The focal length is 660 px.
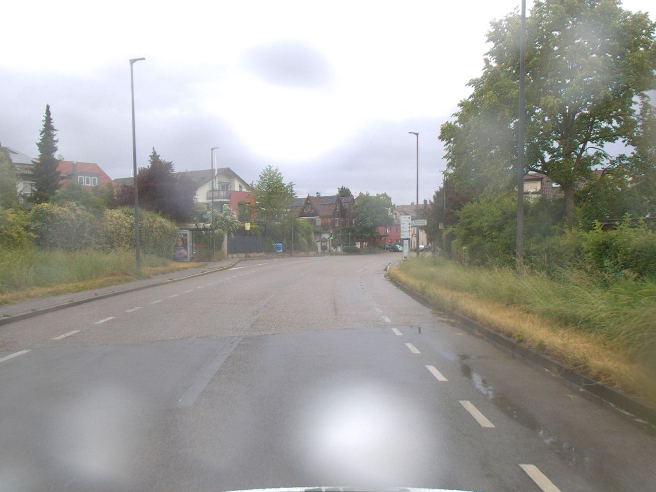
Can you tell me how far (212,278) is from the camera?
2766 centimetres

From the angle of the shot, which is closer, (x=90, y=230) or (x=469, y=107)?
(x=469, y=107)

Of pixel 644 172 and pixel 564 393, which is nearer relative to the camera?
pixel 564 393

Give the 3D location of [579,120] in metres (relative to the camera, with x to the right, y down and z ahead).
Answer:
(10.98, -5.23, 28.94)

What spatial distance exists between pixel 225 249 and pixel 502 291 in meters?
45.3

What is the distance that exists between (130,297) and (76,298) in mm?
1734

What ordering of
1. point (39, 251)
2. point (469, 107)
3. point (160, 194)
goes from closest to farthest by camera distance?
point (39, 251) → point (469, 107) → point (160, 194)

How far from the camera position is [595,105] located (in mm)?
23475

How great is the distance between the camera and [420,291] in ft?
66.9

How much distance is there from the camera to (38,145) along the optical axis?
59218mm

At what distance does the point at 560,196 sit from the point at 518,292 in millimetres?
17238

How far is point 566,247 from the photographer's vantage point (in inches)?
838

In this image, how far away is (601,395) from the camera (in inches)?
276

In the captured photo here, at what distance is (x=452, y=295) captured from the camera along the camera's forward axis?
1668 centimetres

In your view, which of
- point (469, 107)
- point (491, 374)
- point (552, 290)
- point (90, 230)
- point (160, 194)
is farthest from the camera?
point (160, 194)

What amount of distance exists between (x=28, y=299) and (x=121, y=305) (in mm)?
2337

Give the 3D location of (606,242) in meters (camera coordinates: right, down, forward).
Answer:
(7.56, -0.08, 18.03)

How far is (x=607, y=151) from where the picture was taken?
26.3 meters

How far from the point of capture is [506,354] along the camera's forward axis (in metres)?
9.81

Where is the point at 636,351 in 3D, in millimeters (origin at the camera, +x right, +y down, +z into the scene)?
(3348, 1088, 7224)

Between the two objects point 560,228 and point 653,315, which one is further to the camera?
point 560,228

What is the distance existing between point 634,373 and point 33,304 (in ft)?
41.8

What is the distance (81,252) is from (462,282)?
18.2m
